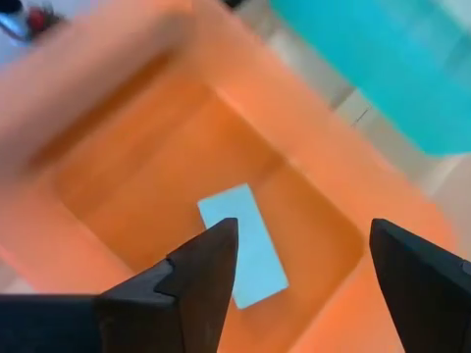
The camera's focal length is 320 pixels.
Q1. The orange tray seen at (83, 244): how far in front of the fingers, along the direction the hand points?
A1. approximately 0.047 m

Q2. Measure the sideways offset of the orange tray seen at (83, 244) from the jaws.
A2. 0.114 m left

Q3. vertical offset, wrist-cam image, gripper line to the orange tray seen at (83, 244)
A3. 0.033 m down

